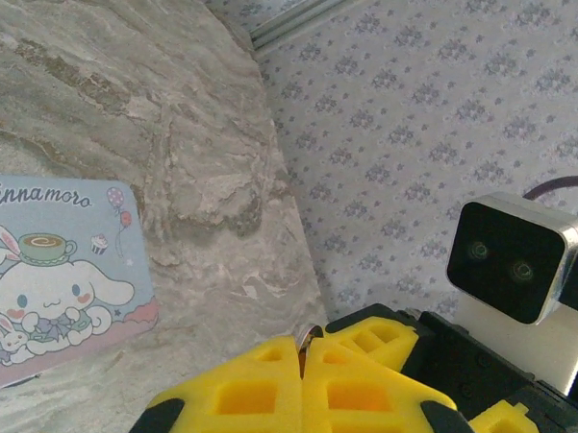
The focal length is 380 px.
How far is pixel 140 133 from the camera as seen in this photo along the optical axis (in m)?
0.47

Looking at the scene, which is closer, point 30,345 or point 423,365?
point 423,365

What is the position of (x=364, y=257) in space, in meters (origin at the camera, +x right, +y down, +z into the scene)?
(0.150, 0.083, 0.754)

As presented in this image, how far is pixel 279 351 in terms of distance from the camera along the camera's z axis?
82 millimetres

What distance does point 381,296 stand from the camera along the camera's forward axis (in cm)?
73.9

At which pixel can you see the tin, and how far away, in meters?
(51, 276), 0.257 meters

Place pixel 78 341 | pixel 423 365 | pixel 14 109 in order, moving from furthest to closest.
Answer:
pixel 14 109 → pixel 78 341 → pixel 423 365

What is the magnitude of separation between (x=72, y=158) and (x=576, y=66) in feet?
2.40

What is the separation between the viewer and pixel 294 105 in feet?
2.67

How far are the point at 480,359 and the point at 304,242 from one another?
0.67 m

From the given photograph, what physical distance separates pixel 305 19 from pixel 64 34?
51.6 centimetres

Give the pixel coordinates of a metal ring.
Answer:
(313, 332)

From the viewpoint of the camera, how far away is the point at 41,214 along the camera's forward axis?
262 mm

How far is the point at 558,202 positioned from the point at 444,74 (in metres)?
0.29

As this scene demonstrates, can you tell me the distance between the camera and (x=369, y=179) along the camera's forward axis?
0.75 meters

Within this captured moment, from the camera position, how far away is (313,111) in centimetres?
79.6

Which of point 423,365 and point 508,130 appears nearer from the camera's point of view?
point 423,365

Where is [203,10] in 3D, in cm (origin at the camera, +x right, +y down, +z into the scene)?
(-15.2, -36.6, 66.6)

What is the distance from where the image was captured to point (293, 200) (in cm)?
80.0
